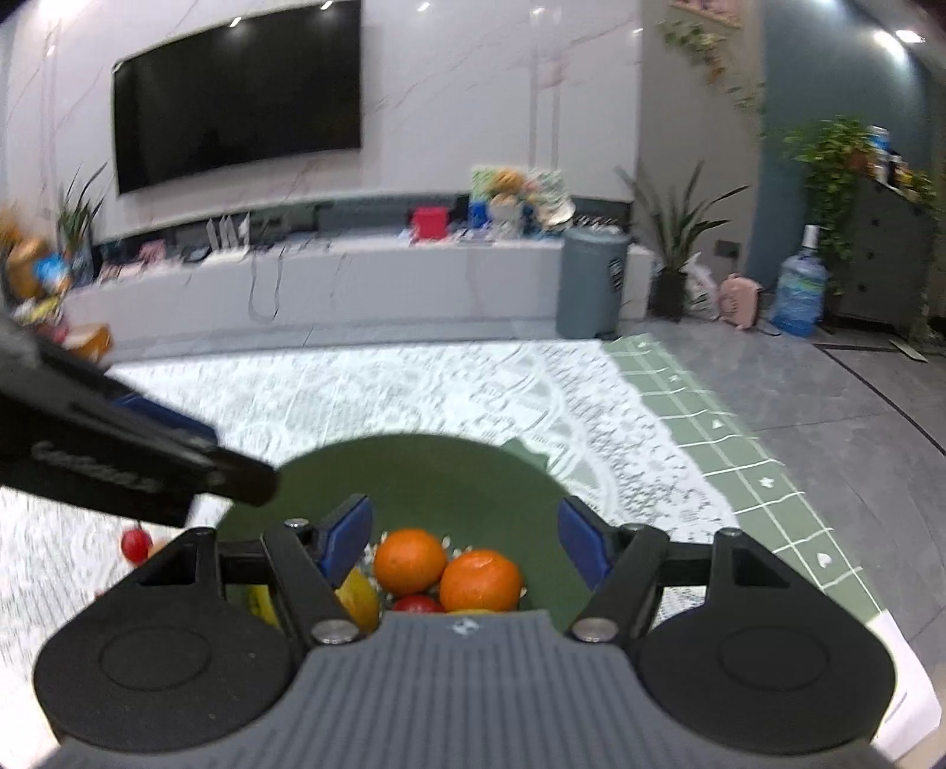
<question>How wide does the orange at [408, 559] measure?</question>
<answer>Around 0.042 m.</answer>
<question>Quick one: depth of the green bowl?</question>
<answer>Around 0.271 m.</answer>
